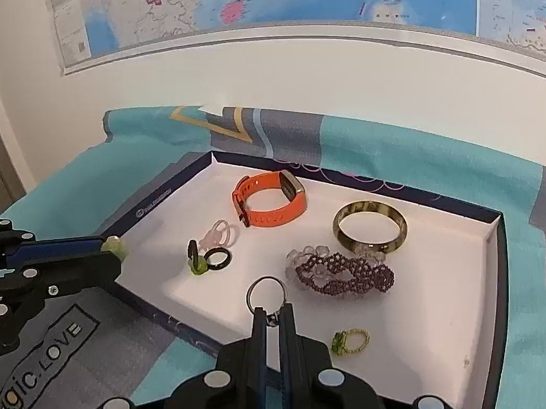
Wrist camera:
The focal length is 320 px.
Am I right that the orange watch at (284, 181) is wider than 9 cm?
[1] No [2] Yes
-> [1]
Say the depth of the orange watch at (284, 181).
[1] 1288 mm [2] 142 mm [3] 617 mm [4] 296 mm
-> [4]
